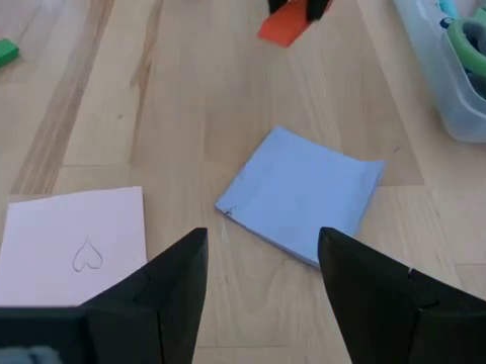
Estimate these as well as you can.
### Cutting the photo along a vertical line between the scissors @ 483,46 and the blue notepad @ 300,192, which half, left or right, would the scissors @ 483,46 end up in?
right

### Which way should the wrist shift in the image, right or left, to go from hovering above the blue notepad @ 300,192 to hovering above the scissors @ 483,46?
right

